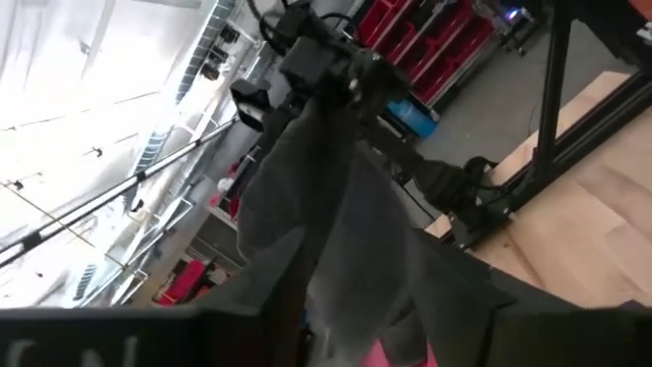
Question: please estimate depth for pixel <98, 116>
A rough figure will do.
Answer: It's 3.4m away.

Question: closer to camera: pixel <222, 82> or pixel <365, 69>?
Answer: I'd say pixel <365, 69>.

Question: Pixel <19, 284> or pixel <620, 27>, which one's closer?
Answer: It's pixel <620, 27>.

